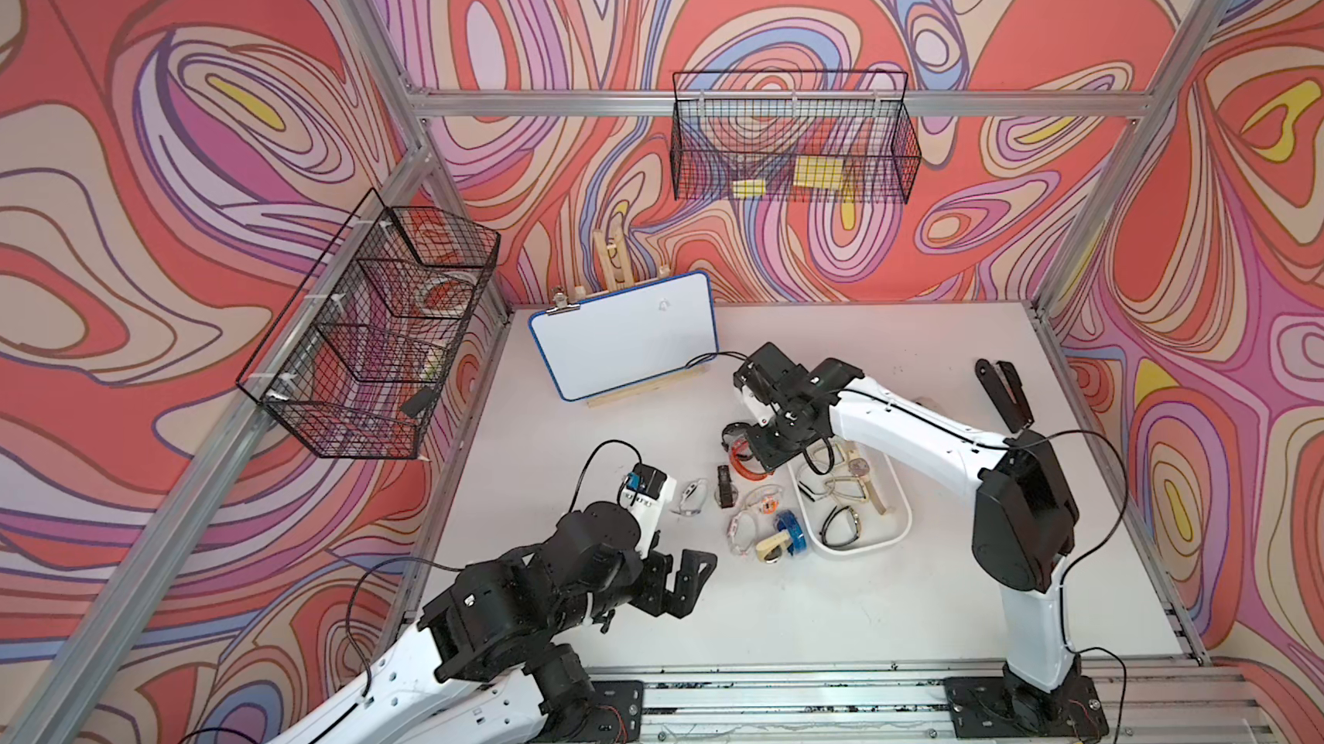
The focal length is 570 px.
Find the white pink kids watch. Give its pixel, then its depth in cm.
(740, 530), 90.5 cm
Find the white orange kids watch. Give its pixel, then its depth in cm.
(770, 505), 91.9 cm
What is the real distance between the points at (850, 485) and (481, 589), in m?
0.617
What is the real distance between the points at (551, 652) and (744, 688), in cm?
27.2
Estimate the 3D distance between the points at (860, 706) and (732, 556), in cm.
26.8
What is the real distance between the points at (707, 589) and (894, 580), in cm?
36.0
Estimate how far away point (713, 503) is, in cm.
94.5
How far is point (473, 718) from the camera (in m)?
0.586
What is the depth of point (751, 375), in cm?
71.8
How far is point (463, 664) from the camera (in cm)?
44.2
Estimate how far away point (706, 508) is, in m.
0.941
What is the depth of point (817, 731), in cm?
74.2
